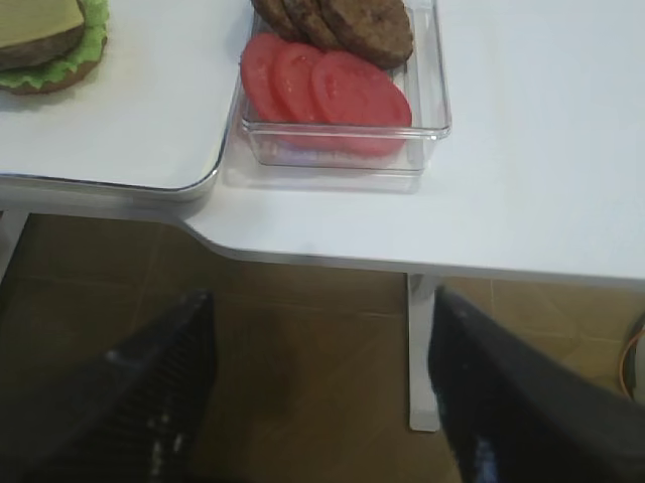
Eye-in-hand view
Query: Which is the more distant of the hamburger and the spot at column 243, row 367?
Result: The spot at column 243, row 367.
Query: Straight-line distance, the spot at column 469, row 237 to the spot at column 83, row 120?
Result: 11.3 inches.
Query: Give me the depth of the spot at column 277, row 258.
Result: 12.7 inches.
